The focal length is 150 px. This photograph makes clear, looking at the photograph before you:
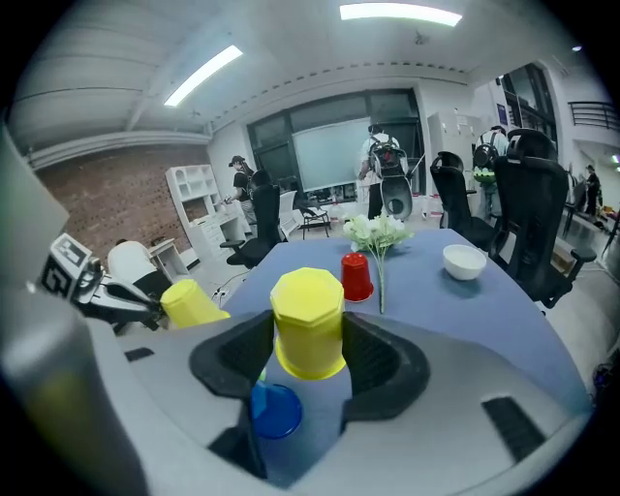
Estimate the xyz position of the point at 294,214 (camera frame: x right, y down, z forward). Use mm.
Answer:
(-229, -444, 2262)

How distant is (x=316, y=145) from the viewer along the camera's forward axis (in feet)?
8.903

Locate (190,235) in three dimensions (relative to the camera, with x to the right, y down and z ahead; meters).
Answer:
(-2.367, -0.138, 2.438)

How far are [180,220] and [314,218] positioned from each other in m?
2.644

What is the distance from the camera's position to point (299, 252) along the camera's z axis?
51.0 centimetres

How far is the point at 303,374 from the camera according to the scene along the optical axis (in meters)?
0.097

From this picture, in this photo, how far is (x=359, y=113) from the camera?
2.230 metres

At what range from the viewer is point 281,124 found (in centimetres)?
262.3

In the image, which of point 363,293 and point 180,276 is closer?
point 363,293

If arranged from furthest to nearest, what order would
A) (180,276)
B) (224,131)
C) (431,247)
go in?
(224,131) > (180,276) > (431,247)

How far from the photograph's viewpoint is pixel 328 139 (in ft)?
8.547

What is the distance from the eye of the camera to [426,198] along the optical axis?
2080 millimetres

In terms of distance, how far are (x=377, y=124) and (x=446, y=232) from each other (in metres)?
3.010

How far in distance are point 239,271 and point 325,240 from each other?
1.886 meters

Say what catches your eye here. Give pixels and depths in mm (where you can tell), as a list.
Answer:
- yellow cup [307,315]: 79 mm
- blue cup [275,409]

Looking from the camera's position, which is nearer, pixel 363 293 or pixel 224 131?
pixel 363 293

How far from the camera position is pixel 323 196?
321.0cm

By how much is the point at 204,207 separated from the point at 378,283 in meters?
3.622
